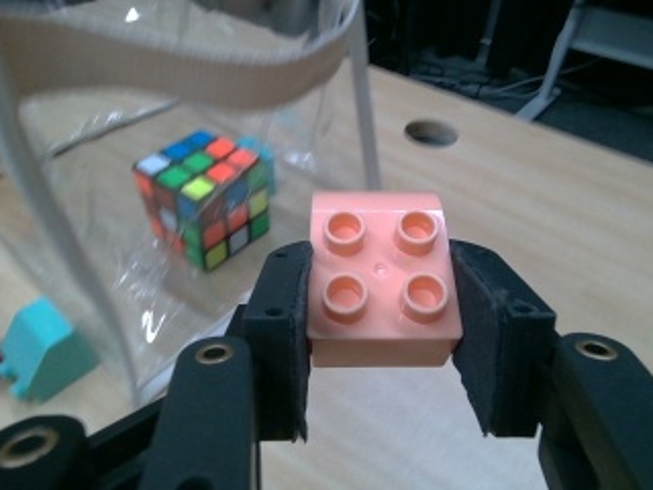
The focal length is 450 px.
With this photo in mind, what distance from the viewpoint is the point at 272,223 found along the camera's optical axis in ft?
1.033

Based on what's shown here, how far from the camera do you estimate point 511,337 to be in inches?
2.74

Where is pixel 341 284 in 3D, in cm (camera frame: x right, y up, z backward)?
(0.3, -0.8, -9.3)

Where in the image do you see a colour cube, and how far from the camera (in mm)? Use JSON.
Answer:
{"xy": [201, 192], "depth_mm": 246}

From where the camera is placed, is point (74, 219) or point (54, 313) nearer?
point (54, 313)

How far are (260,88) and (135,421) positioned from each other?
0.354 ft

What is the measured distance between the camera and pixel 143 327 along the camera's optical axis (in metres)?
0.251

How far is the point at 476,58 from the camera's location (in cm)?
204.6

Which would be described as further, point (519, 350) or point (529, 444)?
point (529, 444)

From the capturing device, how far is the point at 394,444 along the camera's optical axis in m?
0.207

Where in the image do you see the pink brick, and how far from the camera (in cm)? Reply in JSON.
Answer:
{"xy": [380, 278], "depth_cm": 9.6}

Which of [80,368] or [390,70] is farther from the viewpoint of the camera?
[390,70]

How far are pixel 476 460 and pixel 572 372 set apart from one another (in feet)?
0.547

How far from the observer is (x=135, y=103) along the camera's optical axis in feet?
1.426

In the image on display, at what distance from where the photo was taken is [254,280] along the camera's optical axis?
27.7 cm

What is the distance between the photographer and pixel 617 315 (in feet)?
0.865

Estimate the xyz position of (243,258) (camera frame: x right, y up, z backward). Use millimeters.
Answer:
(-53, -9, -291)

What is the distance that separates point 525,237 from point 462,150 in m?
0.115

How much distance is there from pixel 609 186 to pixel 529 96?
1645mm
